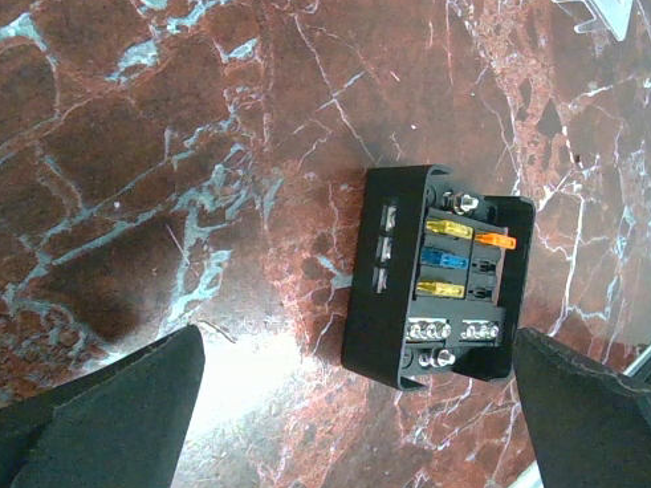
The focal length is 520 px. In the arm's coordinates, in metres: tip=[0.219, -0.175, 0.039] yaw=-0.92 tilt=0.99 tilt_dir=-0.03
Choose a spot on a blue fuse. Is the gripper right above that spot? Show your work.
Blue fuse: pixel (430, 256)
Spot straight below the gripper: (249, 305)
Error right in the picture ≈ 0.067 m
Error up in the picture ≈ 0.013 m
Picture right, in the arm's axes = (cos(yaw), sin(yaw)) = (cos(-0.92), sin(-0.92)) = (0.606, -0.796)
Picture up, in the arm's axes = (-sin(yaw), cos(yaw)) = (0.796, 0.606)
Move = error right × picture right + error up × picture up = 0.067 × (0.606, -0.796) + 0.013 × (0.796, 0.606) = (0.051, -0.045) m
New position = tip + move = (0.219, -0.175) + (0.051, -0.045) = (0.270, -0.220) m
Distance to move = √(0.051² + (-0.045)²) = 0.068 m
Lined up (within 0.02 m)? 0.068 ≥ 0.02, so no
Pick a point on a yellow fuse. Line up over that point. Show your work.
Yellow fuse: pixel (447, 228)
Spot straight below the gripper: (249, 305)
Error right in the picture ≈ 0.072 m
Error up in the picture ≈ 0.025 m
Picture right, in the arm's axes = (cos(yaw), sin(yaw)) = (cos(-0.92), sin(-0.92)) = (0.606, -0.796)
Picture up, in the arm's axes = (-sin(yaw), cos(yaw)) = (0.796, 0.606)
Move = error right × picture right + error up × picture up = 0.072 × (0.606, -0.796) + 0.025 × (0.796, 0.606) = (0.064, -0.042) m
New position = tip + move = (0.219, -0.175) + (0.064, -0.042) = (0.283, -0.217) m
Distance to move = √(0.064² + (-0.042)²) = 0.077 m
Already lined up (within 0.02 m)? 0.077 ≥ 0.02, so no
